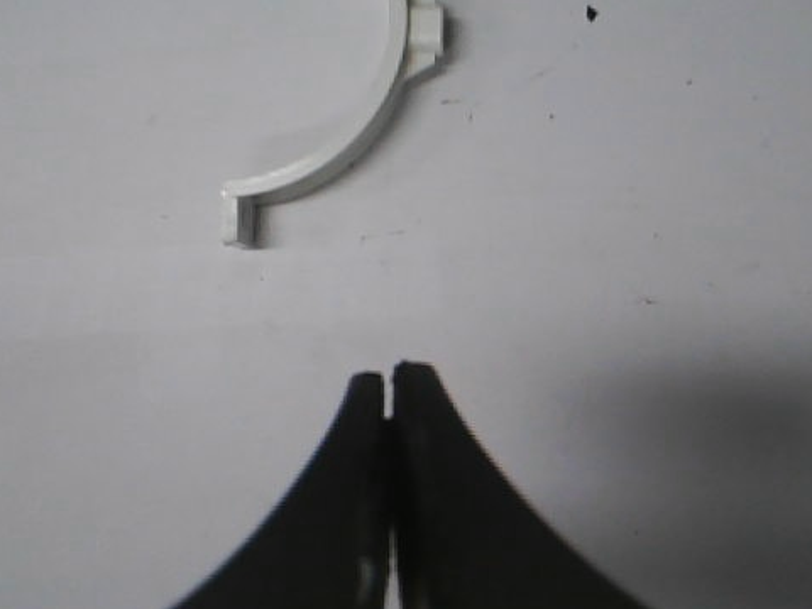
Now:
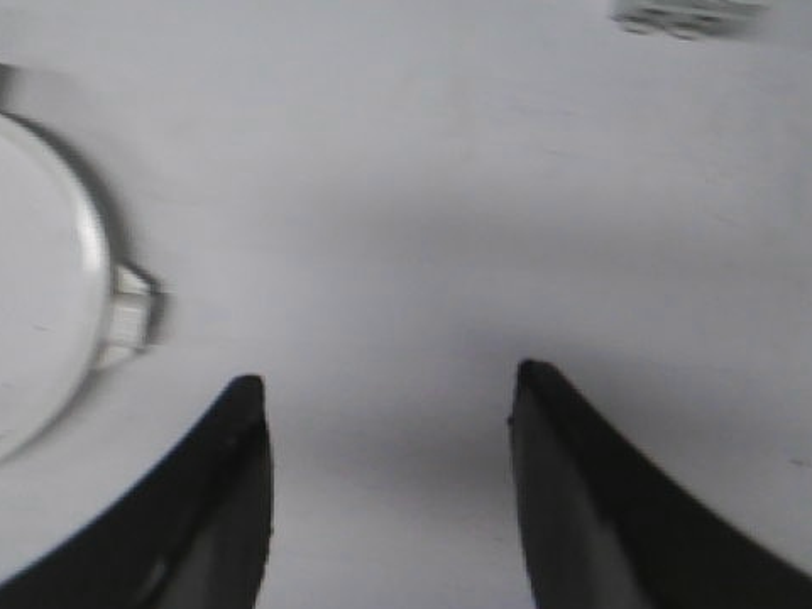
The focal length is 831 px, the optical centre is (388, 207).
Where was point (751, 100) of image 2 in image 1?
out of view
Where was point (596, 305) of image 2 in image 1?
out of view
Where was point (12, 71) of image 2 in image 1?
out of view
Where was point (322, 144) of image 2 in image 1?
out of view
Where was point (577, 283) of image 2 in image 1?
out of view
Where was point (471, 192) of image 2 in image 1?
out of view
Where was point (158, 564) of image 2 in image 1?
on the gripper
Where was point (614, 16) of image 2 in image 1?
out of view
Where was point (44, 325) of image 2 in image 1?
out of view
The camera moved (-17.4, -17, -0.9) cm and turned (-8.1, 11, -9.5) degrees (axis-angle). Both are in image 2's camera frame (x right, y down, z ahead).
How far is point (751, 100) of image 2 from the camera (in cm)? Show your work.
Match in image 1: out of view, so can't triangulate
Depth ~ 29.6 cm
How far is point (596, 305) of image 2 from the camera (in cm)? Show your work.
Match in image 1: out of view, so can't triangulate
Depth ~ 29.1 cm
